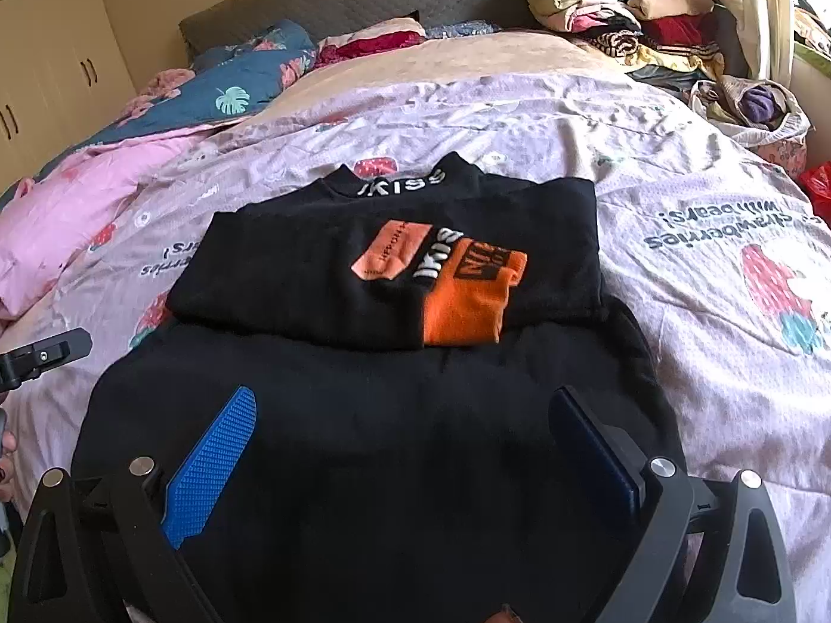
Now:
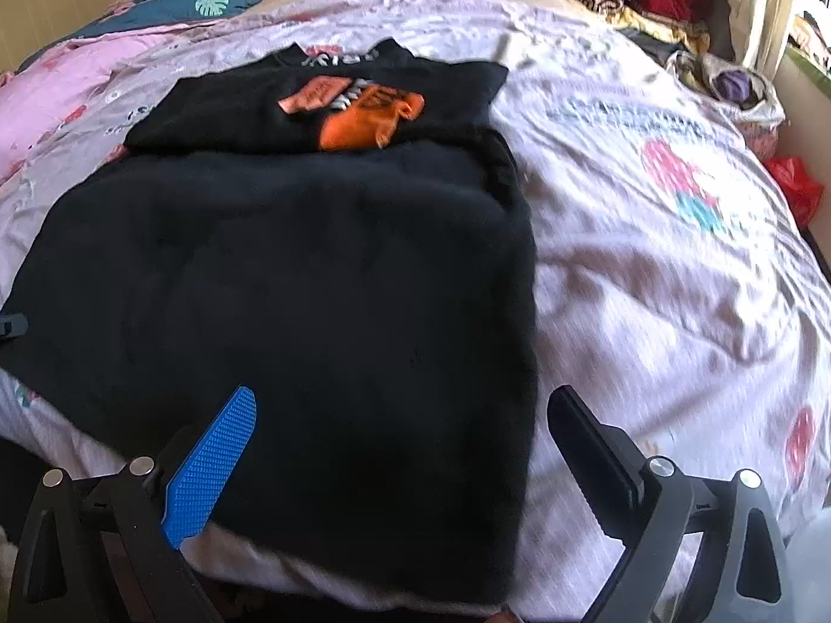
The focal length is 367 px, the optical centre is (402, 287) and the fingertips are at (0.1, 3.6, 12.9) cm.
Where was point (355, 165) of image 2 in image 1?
[477, 376]
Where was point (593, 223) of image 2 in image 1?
[729, 409]
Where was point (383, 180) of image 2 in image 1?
[521, 405]
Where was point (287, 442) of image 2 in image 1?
out of view
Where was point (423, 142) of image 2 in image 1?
[545, 328]
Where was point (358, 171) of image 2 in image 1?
[486, 390]
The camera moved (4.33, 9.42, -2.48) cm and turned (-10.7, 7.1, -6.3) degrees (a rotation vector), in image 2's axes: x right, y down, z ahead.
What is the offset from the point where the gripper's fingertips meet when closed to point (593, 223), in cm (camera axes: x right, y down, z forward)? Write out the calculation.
Match in image 1: (729, 409)
Lens distortion: too large to triangulate
Depth by eye: about 18.9 cm
Right of the camera: about 11.1 cm
Down from the camera: about -3.7 cm
From the fingertips = (right, down, depth) - fingertips = (11.1, -3.7, 18.9) - (0.1, 3.6, 12.9) = (11.0, -7.3, 6.0) cm
Would the fingertips close on that exact spot? no
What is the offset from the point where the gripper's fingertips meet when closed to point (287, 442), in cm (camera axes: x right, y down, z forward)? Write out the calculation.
Match in image 1: out of view, so can't triangulate
Depth by eye: about 13.5 cm
Right of the camera: about -4.7 cm
Down from the camera: about 6.3 cm
From the fingertips = (right, down, depth) - fingertips = (-4.7, 6.3, 13.5) - (0.1, 3.6, 12.9) = (-4.8, 2.7, 0.6) cm
Would the fingertips close on that exact spot? no
